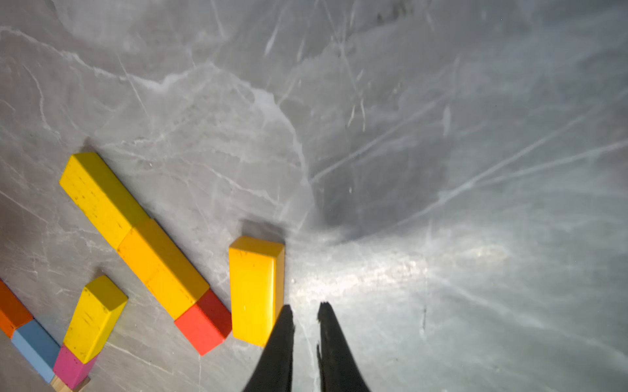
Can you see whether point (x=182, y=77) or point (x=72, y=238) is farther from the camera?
Point (x=72, y=238).
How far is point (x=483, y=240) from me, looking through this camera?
Around 0.100 m.
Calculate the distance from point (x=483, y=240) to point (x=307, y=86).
Around 0.105 m.
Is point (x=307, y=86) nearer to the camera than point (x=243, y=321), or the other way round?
Point (x=307, y=86).
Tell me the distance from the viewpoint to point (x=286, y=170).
Around 0.118 m.
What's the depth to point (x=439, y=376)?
Around 0.123 m.
